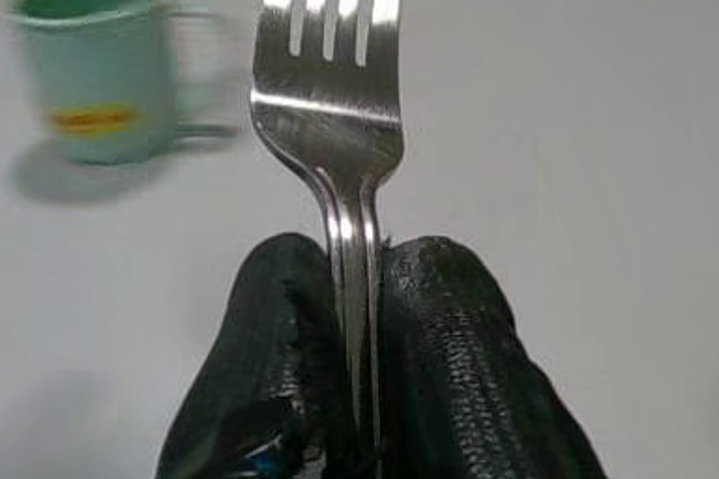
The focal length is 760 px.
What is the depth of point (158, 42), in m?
0.37
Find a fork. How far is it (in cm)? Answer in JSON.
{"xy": [324, 81], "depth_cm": 12.1}
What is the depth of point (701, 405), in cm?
23.7
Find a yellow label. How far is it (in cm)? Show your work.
Pixel: (100, 118)
Endpoints: (49, 119), (135, 119)
Size in the image = 135 − 49 = 86 px
True size ≈ 4.2 cm
Depth = focal length × true size / size in the image = 760 × 4.2 / 86 = 37.1 cm
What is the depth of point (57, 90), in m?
0.36
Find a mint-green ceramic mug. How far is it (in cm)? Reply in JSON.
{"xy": [96, 29], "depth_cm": 34.8}
